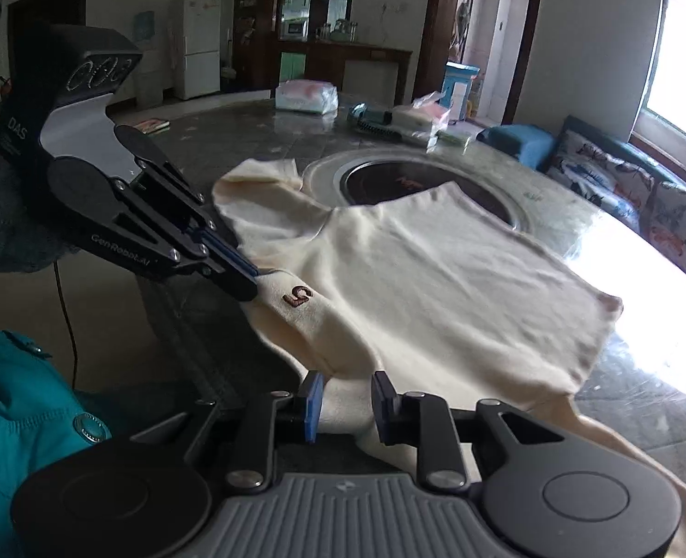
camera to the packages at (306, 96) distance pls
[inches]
26.8 in
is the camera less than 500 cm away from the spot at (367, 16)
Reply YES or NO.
YES
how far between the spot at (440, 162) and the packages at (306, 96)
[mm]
347 mm
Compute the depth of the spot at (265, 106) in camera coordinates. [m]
0.731 m
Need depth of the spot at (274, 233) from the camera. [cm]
32.0 cm
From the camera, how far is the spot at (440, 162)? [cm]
54.3 cm
